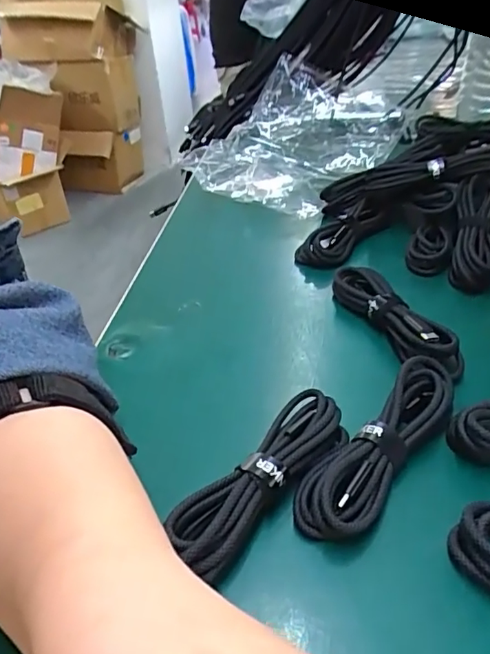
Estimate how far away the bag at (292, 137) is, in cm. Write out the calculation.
Edge pixels: (179, 162), (404, 113)
True size ~ 26.1 cm
Size in the image = sqrt((404 - 179)**2 + (162 - 113)**2) = 230 px
Focal length ~ 520 px
Distance from the camera = focal length * true size / size in the image = 520 * 26.1 / 230 = 59.0 cm
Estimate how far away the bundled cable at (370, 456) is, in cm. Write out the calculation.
Edge pixels: (448, 374), (306, 537)
True size ~ 10.6 cm
Size in the image = sqrt((448 - 306)**2 + (537 - 374)**2) = 216 px
Distance from the camera = focal length * true size / size in the image = 520 * 10.6 / 216 = 25.5 cm
